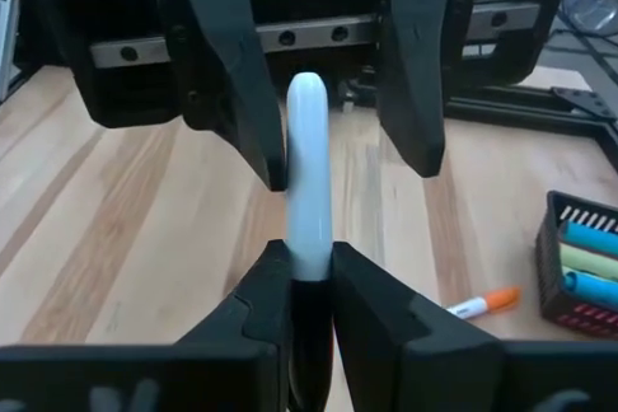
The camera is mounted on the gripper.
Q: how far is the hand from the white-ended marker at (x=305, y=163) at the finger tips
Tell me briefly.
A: About 25 mm straight-line.
